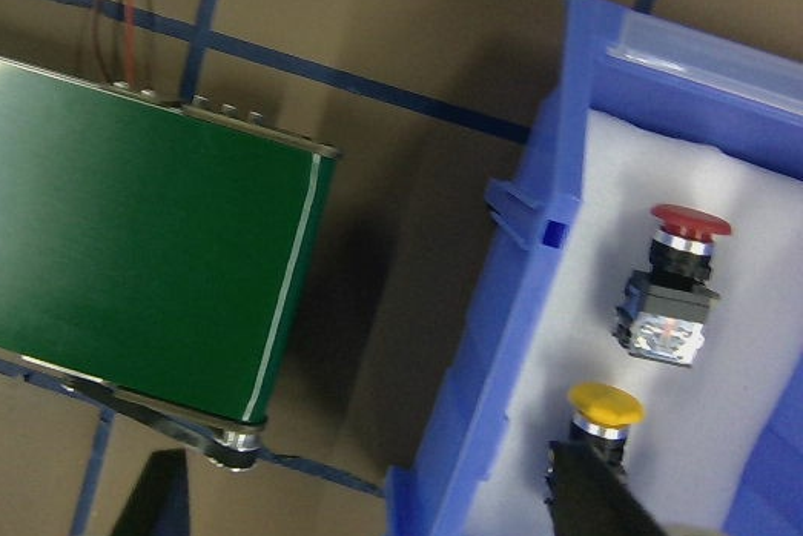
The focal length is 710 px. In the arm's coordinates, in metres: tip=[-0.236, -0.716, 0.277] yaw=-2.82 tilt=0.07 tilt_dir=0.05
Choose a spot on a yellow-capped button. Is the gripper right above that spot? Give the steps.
Yellow-capped button: at (604, 404)
Spot straight below the gripper: (368, 267)
Error right in the image ≈ 0.124 m
Error up in the image ≈ -0.069 m
Image right, in the arm's axes = (cos(yaw), sin(yaw)) = (cos(-2.82), sin(-2.82)) = (-0.949, -0.316)
Image up, in the arm's axes = (-sin(yaw), cos(yaw)) = (0.316, -0.949)
Move = error right · image right + error up · image up = 0.124 · (-0.949, -0.316) + (-0.069) · (0.316, -0.949) = (-0.139, 0.026) m
Target = tip + move = (-0.236, -0.716) + (-0.139, 0.026) = (-0.375, -0.690) m
Distance to move = √((-0.139)² + 0.026²) = 0.141 m
Lined up (within 0.02 m)? 0.141 ≥ 0.02, so no
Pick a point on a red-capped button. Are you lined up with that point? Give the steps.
Red-capped button: at (685, 221)
Spot straight below the gripper: (368, 267)
Error right in the image ≈ 0.159 m
Error up in the image ≈ 0.030 m
Image right, in the arm's axes = (cos(yaw), sin(yaw)) = (cos(-2.82), sin(-2.82)) = (-0.949, -0.316)
Image up, in the arm's axes = (-sin(yaw), cos(yaw)) = (0.316, -0.949)
Move = error right · image right + error up · image up = 0.159 · (-0.949, -0.316) + 0.030 · (0.316, -0.949) = (-0.141, -0.079) m
Target = tip + move = (-0.236, -0.716) + (-0.141, -0.079) = (-0.377, -0.795) m
Distance to move = √((-0.141)² + (-0.079)²) = 0.162 m
Lined up (within 0.02 m)? 0.162 ≥ 0.02, so no
